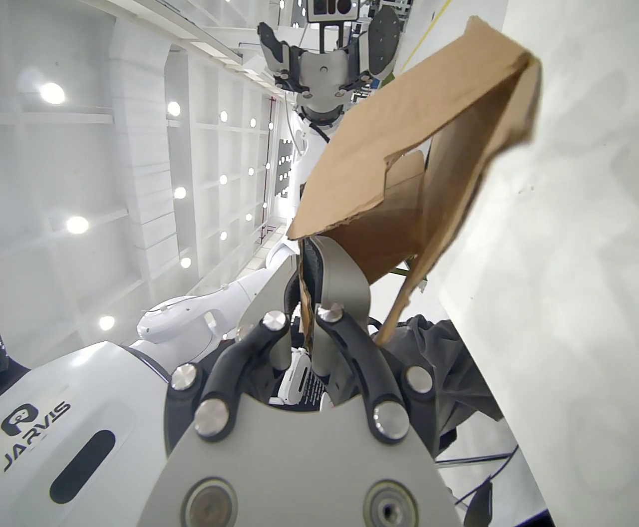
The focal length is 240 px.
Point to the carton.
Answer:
(430,145)

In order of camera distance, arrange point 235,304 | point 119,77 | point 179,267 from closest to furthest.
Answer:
point 235,304 < point 119,77 < point 179,267

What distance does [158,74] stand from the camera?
3732 millimetres

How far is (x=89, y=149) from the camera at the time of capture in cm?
338.1

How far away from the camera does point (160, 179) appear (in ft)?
13.883

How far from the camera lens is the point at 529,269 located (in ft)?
0.882

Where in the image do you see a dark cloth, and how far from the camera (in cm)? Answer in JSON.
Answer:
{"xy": [442, 369], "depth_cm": 50.5}

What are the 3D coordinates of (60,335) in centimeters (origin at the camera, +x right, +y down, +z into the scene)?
(-372.5, 121.2, 341.1)

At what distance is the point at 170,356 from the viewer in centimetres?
40.4

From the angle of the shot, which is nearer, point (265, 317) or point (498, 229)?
point (265, 317)

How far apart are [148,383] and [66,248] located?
4.464 meters

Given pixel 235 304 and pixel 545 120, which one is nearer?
pixel 545 120

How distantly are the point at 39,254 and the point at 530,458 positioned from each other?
4.784m

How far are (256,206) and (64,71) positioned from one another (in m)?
4.772

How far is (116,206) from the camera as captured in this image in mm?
3930

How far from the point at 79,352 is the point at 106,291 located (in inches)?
187.87

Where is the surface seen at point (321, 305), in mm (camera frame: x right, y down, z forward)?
(6, 20, 93)

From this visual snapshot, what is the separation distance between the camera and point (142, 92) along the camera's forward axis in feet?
11.778

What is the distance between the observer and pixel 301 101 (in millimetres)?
287
